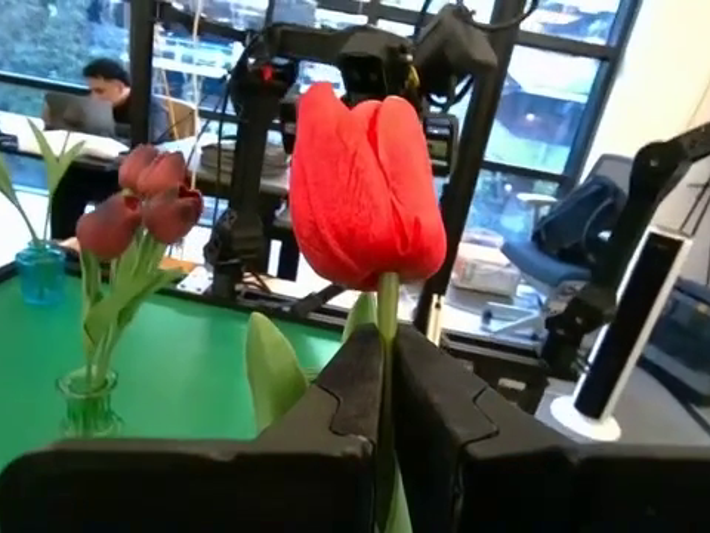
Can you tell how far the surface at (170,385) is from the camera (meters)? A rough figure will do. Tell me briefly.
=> Roughly 0.6 meters.
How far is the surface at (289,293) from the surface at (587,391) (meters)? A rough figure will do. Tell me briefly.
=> Just about 1.8 meters.
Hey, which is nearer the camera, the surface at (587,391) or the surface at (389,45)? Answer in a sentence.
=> Pretty sure it's the surface at (389,45).
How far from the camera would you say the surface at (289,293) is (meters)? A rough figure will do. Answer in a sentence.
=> Its depth is about 0.9 meters.
